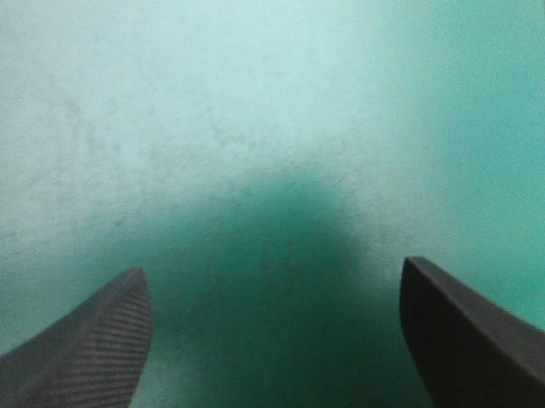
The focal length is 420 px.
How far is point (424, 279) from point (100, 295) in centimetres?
7.7

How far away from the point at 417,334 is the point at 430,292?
1.5 cm

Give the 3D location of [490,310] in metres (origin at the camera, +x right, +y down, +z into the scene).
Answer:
(0.045, 0.026, 0.087)

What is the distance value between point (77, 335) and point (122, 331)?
18 millimetres

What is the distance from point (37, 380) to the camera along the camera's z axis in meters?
0.067

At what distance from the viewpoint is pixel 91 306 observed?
0.094 meters

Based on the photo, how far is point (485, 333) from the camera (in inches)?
3.08

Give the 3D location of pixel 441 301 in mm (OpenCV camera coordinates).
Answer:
(38, 26, 94)

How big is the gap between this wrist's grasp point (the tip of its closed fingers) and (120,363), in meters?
0.043

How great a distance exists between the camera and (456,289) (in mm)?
96

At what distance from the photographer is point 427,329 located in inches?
4.02

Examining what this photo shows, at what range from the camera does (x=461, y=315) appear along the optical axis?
8.6cm

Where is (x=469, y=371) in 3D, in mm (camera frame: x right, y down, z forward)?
(39, 37, 83)

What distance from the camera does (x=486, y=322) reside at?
3.22 inches

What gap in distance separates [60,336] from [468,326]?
0.261ft

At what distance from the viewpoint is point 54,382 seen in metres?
0.070

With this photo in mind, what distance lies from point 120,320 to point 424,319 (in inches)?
2.84

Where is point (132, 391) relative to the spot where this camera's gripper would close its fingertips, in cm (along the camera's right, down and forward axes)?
(-3.5, 2.0, -1.6)

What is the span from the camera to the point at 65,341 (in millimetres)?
80
